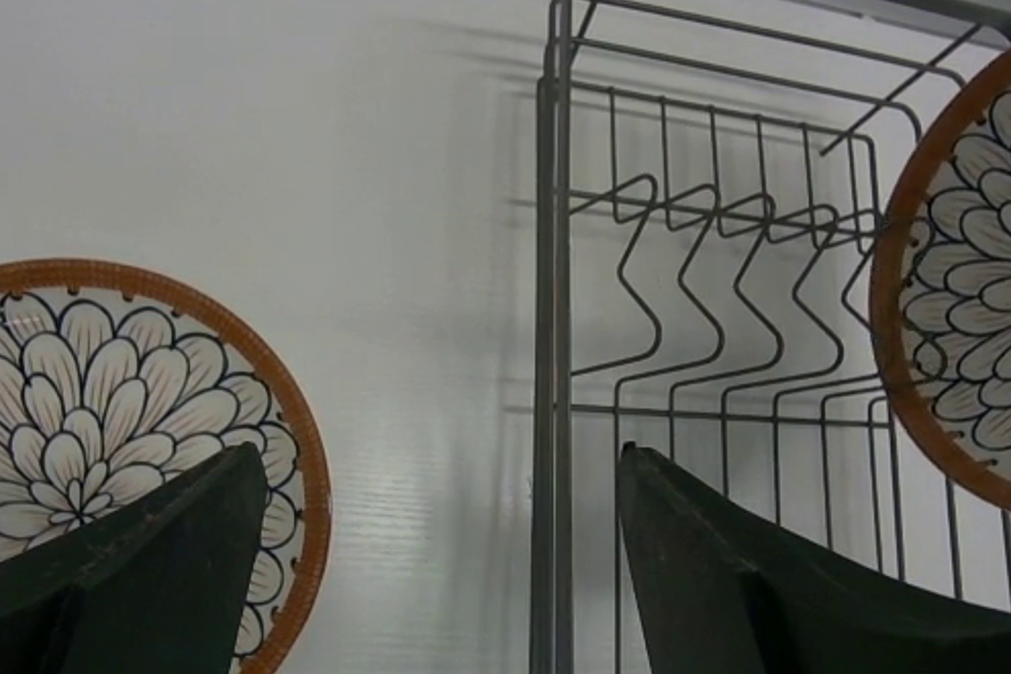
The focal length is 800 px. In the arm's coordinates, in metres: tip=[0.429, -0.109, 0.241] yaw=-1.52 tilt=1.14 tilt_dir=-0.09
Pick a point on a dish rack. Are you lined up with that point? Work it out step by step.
Dish rack: at (732, 129)
Where the gripper would land if it went straight down: (320, 521)
Gap right in the image ≈ 0.230 m
Gap up in the image ≈ 0.227 m
Image right, in the arm's axes = (cos(yaw), sin(yaw)) = (cos(-1.52), sin(-1.52)) = (0.051, -0.999)
Image up, in the arm's axes = (-sin(yaw), cos(yaw)) = (0.999, 0.051)
Move = gap right × image right + gap up × image up = 0.230 × (0.051, -0.999) + 0.227 × (0.999, 0.051) = (0.239, -0.218) m
Goal = tip + move = (0.429, -0.109) + (0.239, -0.218) = (0.668, -0.327) m
Distance to move = √(0.239² + (-0.218)²) = 0.323 m
Lined up (within 0.02 m)? 0.323 ≥ 0.02, so no
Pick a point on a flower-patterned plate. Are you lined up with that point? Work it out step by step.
Flower-patterned plate: at (23, 395)
Where the gripper would land if it went straight down: (320, 521)
Gap right in the image ≈ -0.124 m
Gap up in the image ≈ 0.052 m
Image right, in the arm's axes = (cos(yaw), sin(yaw)) = (cos(-1.52), sin(-1.52)) = (0.051, -0.999)
Image up, in the arm's axes = (-sin(yaw), cos(yaw)) = (0.999, 0.051)
Move = gap right × image right + gap up × image up = -0.124 × (0.051, -0.999) + 0.052 × (0.999, 0.051) = (0.046, 0.127) m
Goal = tip + move = (0.429, -0.109) + (0.046, 0.127) = (0.475, 0.018) m
Distance to move = √(0.046² + 0.127²) = 0.135 m
Lined up (within 0.02 m)? 0.135 ≥ 0.02, so no
